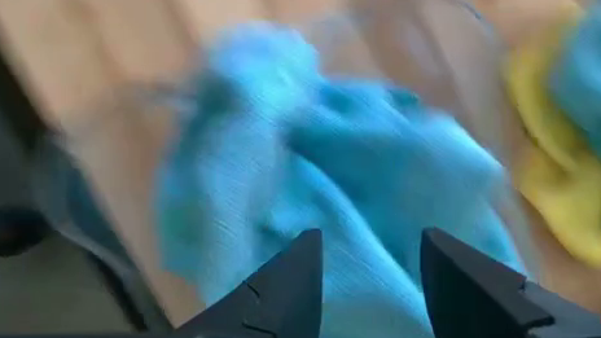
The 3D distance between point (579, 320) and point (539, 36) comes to 0.251 meters.
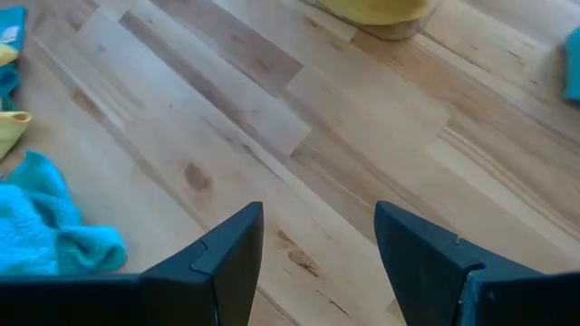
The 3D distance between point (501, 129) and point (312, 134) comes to 0.158 meters.
